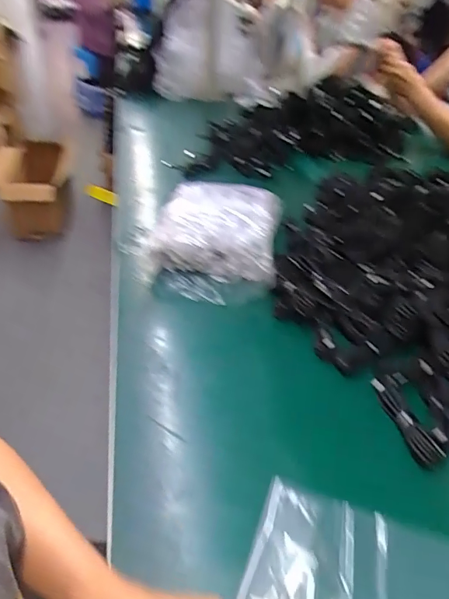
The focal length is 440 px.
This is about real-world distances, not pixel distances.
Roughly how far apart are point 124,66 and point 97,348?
122.7cm

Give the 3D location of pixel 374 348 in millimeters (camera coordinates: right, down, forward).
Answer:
(196, 64, 576)

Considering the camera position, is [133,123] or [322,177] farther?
[133,123]

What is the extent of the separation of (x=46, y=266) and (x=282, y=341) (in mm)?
1520

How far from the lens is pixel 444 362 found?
1.759 ft

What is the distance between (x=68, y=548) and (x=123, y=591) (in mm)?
48

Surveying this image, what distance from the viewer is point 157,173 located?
3.091ft

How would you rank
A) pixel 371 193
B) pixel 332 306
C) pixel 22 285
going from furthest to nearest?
pixel 22 285 → pixel 371 193 → pixel 332 306

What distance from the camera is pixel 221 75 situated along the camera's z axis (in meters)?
1.054

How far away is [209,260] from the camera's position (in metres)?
0.662

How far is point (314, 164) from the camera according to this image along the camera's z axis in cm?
97.3

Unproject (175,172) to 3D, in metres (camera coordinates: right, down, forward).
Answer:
(-0.100, -0.261, 0.907)

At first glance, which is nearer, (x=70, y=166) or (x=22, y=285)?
(x=70, y=166)

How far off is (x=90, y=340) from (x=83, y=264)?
362mm

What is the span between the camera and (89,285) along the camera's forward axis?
1883 millimetres

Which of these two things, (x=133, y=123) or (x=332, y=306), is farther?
(x=133, y=123)

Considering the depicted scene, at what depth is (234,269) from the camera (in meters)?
0.671

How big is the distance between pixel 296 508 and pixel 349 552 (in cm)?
6.0

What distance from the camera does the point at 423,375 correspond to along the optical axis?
54.6cm

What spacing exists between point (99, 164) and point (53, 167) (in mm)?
258

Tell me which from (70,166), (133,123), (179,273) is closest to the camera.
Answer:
(179,273)

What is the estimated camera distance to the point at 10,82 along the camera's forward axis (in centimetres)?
137.9

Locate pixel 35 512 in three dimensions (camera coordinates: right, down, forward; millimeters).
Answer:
(-137, 154, 321)
